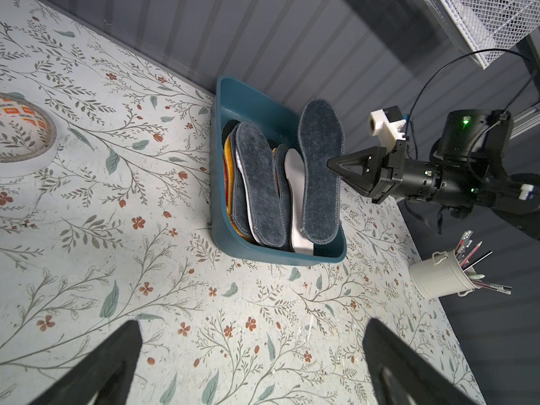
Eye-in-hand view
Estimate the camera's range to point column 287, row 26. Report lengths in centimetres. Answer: 45.6 cm
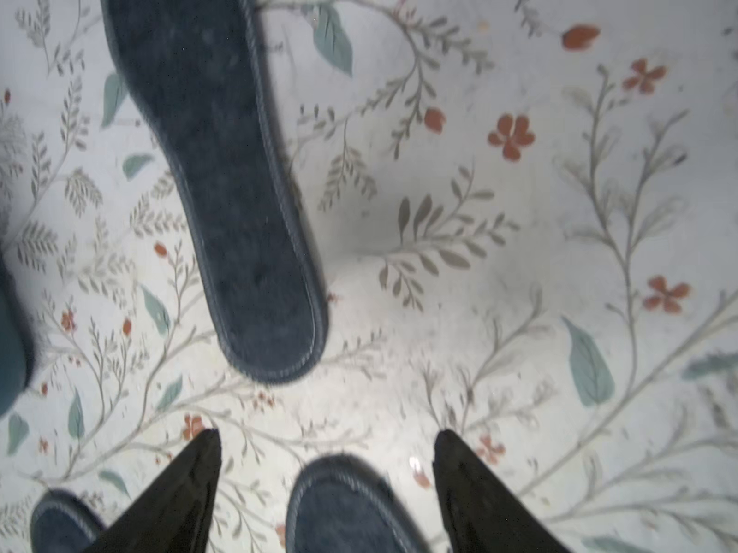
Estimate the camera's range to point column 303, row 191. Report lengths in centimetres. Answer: 14.7 cm
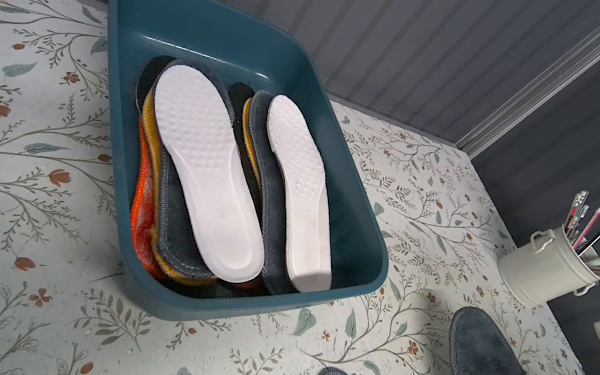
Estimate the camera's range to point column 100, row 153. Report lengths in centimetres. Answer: 31.6 cm
